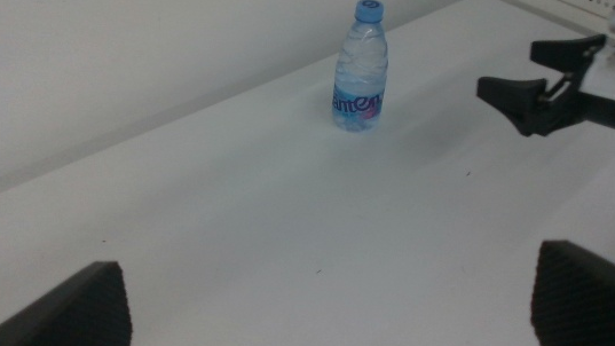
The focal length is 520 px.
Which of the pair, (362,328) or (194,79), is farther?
(194,79)

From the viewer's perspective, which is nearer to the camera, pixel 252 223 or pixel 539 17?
pixel 252 223

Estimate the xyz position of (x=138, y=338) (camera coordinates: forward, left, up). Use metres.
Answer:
(0.465, 0.150, -0.147)

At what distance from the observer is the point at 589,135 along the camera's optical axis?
674 mm

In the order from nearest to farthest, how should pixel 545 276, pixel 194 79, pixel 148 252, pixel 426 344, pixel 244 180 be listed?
pixel 545 276
pixel 426 344
pixel 148 252
pixel 244 180
pixel 194 79

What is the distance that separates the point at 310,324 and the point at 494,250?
20.6 centimetres

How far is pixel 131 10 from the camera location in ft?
1.981

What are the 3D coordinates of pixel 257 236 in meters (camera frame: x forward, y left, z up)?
(0.546, 0.053, -0.067)

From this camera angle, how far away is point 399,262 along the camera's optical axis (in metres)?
0.520

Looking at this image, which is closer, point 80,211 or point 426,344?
point 426,344

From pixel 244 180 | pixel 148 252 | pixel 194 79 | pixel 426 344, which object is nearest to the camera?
pixel 426 344

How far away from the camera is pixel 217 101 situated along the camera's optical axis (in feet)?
2.529

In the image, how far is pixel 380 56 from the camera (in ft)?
2.006

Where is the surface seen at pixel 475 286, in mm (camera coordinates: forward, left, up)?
(502, -163, -110)

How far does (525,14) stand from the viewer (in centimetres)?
90.2

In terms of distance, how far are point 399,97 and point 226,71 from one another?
0.250 meters

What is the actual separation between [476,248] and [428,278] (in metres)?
0.068

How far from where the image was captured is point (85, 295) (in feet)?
0.333

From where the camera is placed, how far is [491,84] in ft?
1.648

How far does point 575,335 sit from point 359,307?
0.396m

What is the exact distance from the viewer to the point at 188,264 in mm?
522

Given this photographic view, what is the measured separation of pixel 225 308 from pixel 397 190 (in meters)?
0.231

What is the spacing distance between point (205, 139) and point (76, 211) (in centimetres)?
17.1
